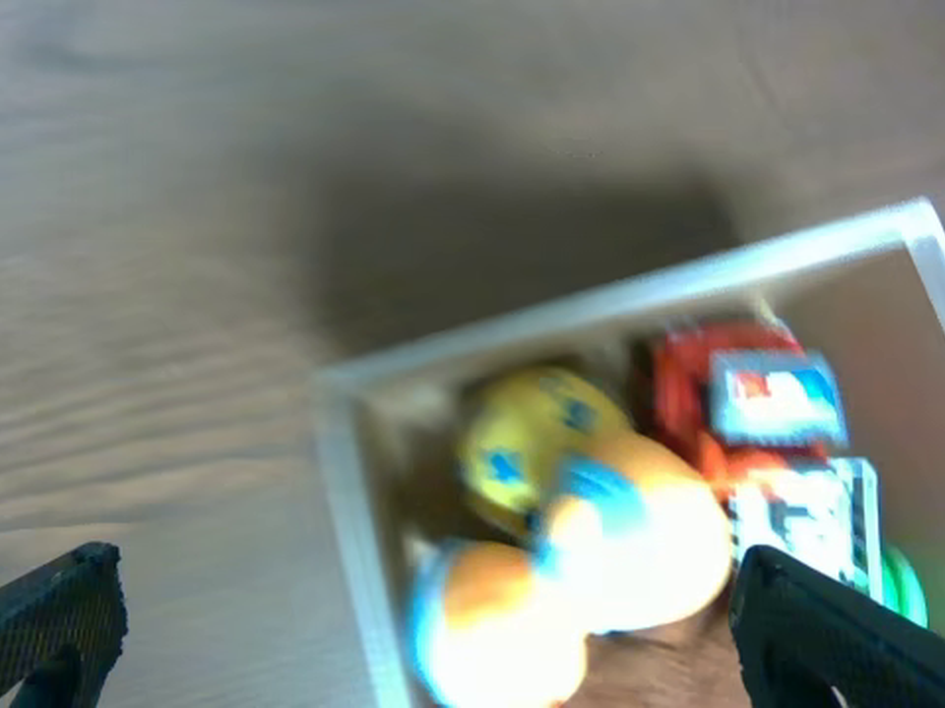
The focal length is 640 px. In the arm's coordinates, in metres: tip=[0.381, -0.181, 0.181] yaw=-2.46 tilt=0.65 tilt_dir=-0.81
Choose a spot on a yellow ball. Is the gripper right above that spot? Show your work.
Yellow ball: pixel (542, 419)
Going straight down, the gripper lands at: (439, 516)
Offset right in the image ≈ 0.037 m
Offset up in the image ≈ 0.036 m
Image right, in the arm's axes = (cos(yaw), sin(yaw)) = (cos(-2.46), sin(-2.46)) = (-0.777, -0.630)
Image up, in the arm's axes = (-sin(yaw), cos(yaw)) = (0.630, -0.777)
Move = offset right × image right + offset up × image up = 0.037 × (-0.777, -0.630) + 0.036 × (0.630, -0.777) = (-0.006, -0.051) m
Target = tip + move = (0.381, -0.181) + (-0.006, -0.051) = (0.375, -0.232) m
Distance to move = √((-0.006)² + (-0.051)²) = 0.051 m
Lined up (within 0.02 m)? 0.051 ≥ 0.02, so no
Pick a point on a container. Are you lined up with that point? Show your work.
Container: pixel (857, 278)
Going straight down, the gripper lands at: (439, 516)
Offset right in the image ≈ 0.143 m
Offset up in the image ≈ 0.082 m
Image right, in the arm's axes = (cos(yaw), sin(yaw)) = (cos(-2.46), sin(-2.46)) = (-0.777, -0.630)
Image up, in the arm's axes = (-sin(yaw), cos(yaw)) = (0.630, -0.777)
Move = offset right × image right + offset up × image up = 0.143 × (-0.777, -0.630) + 0.082 × (0.630, -0.777) = (-0.059, -0.154) m
Target = tip + move = (0.381, -0.181) + (-0.059, -0.154) = (0.322, -0.335) m
Distance to move = √((-0.059)² + (-0.154)²) = 0.165 m
Lined up (within 0.02 m)? 0.165 ≥ 0.02, so no
